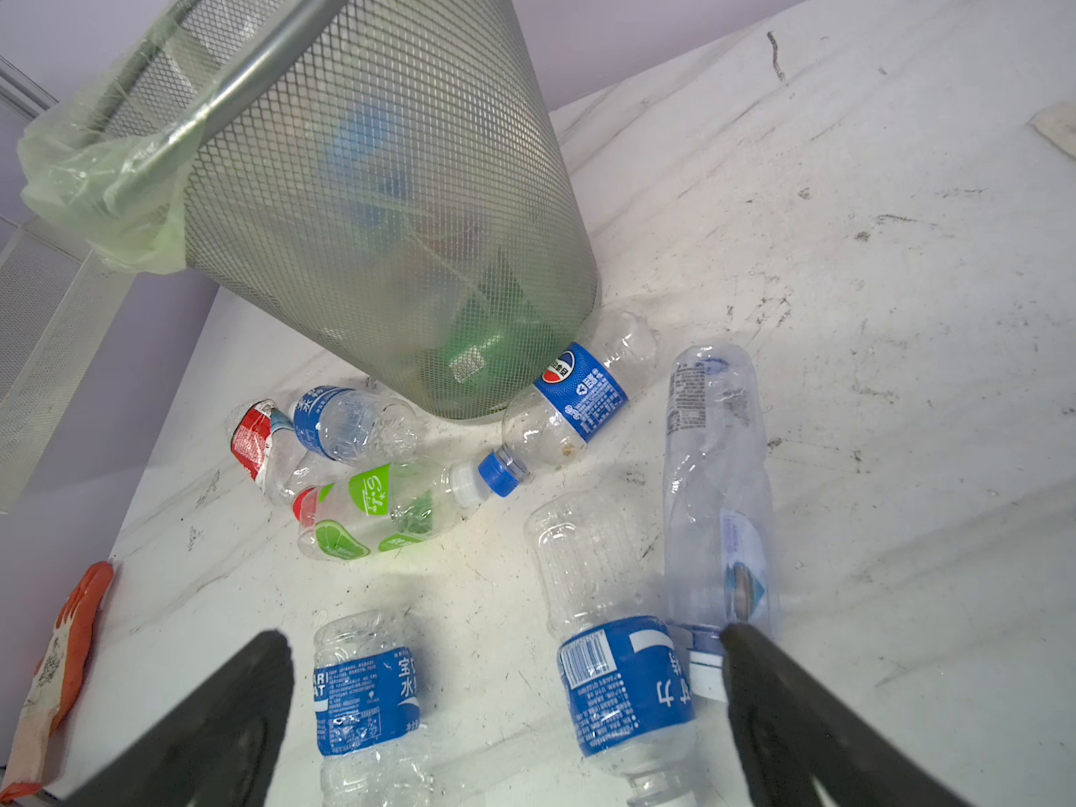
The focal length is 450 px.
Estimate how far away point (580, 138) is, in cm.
49.7
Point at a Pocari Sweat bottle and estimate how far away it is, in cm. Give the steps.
Location: (622, 674)
Opposite edges: (558, 670), (670, 638)
Size in pixels = √((670 − 558)² + (670 − 638)²) = 116 px
True size ≈ 6.1 cm
Depth = focal length × true size ÷ size in pixels = 450 × 6.1 ÷ 116 = 23.7 cm
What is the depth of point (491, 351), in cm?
32.0
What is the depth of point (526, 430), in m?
0.32
